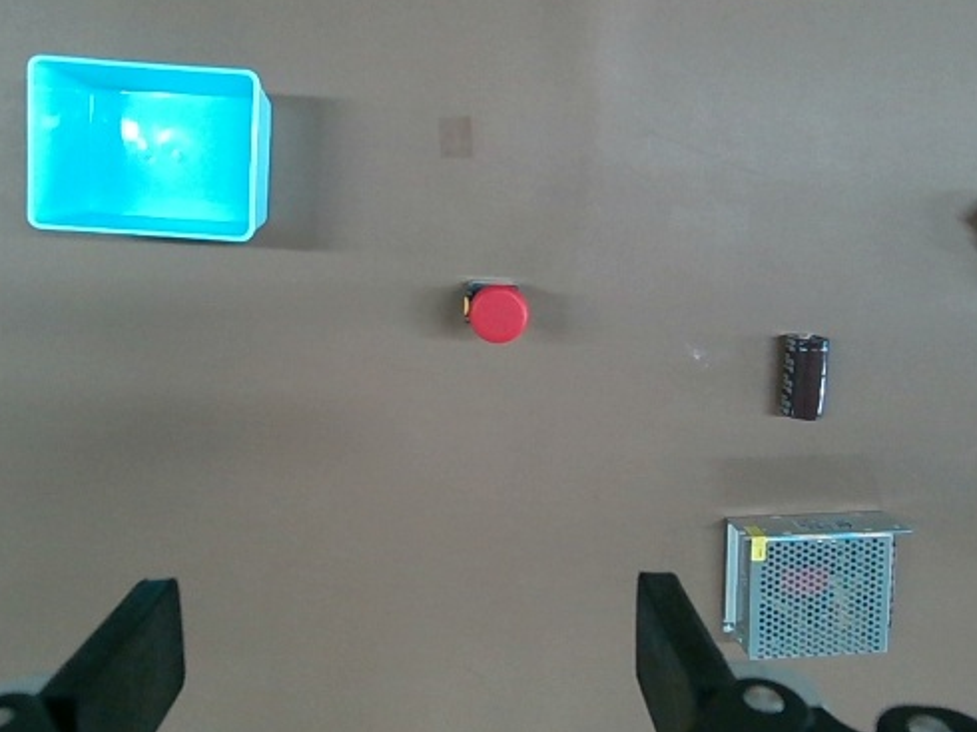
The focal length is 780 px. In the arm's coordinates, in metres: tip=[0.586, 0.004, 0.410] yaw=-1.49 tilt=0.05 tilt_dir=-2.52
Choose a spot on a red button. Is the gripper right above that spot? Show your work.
Red button: pixel (497, 312)
Spot straight below the gripper: (434, 311)
Error right in the picture ≈ 0.042 m
Error up in the picture ≈ 0.010 m
Picture right, in the arm's axes = (cos(yaw), sin(yaw)) = (cos(-1.49), sin(-1.49)) = (0.081, -0.997)
Picture up, in the arm's axes = (-sin(yaw), cos(yaw)) = (0.997, 0.081)
Move = error right · picture right + error up · picture up = 0.042 · (0.081, -0.997) + 0.010 · (0.997, 0.081) = (0.013, -0.041) m
Goal = tip + move = (0.586, 0.004) + (0.013, -0.041) = (0.599, -0.037) m
Length of the move = √(0.013² + (-0.041)²) = 0.043 m
Lined up (within 0.02 m)? 0.043 ≥ 0.02, so no
